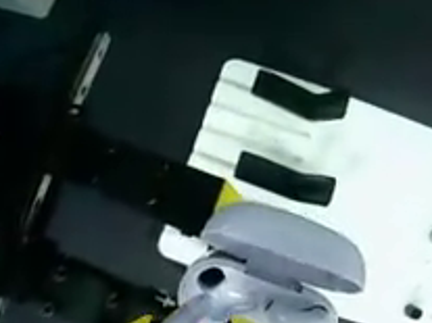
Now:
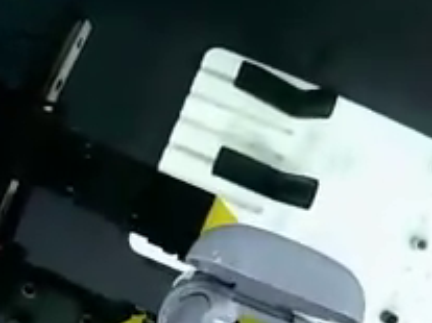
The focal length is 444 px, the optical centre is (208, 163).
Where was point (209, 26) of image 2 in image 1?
[225, 37]
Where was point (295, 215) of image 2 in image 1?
[316, 214]
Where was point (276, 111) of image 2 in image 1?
[293, 116]
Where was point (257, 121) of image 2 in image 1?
[275, 127]
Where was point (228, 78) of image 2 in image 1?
[246, 87]
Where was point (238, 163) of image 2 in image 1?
[259, 166]
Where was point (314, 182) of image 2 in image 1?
[331, 180]
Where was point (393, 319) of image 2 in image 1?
[417, 313]
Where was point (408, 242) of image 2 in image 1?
[427, 235]
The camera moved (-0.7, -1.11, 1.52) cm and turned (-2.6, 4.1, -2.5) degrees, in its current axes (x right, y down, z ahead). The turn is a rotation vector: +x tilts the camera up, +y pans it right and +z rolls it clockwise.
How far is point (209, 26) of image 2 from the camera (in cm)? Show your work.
Match in image 1: (225, 37)
Lens distortion: too large to triangulate
Estimated depth: about 32.6 cm
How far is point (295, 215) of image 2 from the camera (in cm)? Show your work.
Match in image 1: (316, 214)
Lens distortion: small
Without the rotation = (316, 214) rotated by (2.6, -4.1, 2.5) degrees = (281, 197)
Disparity in y = 197 - 215 = -18 px
Pixels from centre = 197 - 163 = 34 px
Depth = (focal length * move down - pixels from centre * move ahead) / disparity = (444 * (-1.11) - 34 * 1.52) / (-18) = (-492.84 - 51.68) / (-18) = -544.52 / (-18) = 30.3 cm
